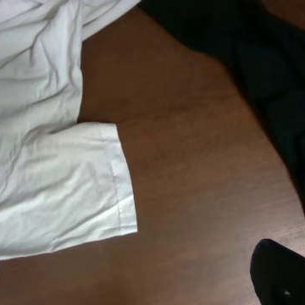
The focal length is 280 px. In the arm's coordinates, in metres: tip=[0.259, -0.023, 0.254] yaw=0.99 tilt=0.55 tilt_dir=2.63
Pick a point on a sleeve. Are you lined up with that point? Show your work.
Sleeve: at (84, 186)
Going straight down, the gripper lands at: (133, 202)
Error right in the image ~ -0.064 m
Error up in the image ~ 0.020 m
Image right, in the arm's axes = (cos(yaw), sin(yaw)) = (cos(0.99), sin(0.99)) = (0.549, 0.836)
Image up, in the arm's axes = (-sin(yaw), cos(yaw)) = (-0.836, 0.549)
Move = error right * image right + error up * image up = -0.064 * (0.549, 0.836) + 0.020 * (-0.836, 0.549) = (-0.052, -0.043) m
Goal = tip + move = (0.259, -0.023) + (-0.052, -0.043) = (0.207, -0.066) m
Distance to move = sqrt((-0.052)**2 + (-0.043)**2) = 0.067 m
Lined up (within 0.02 m)? 0.067 >= 0.02, so no
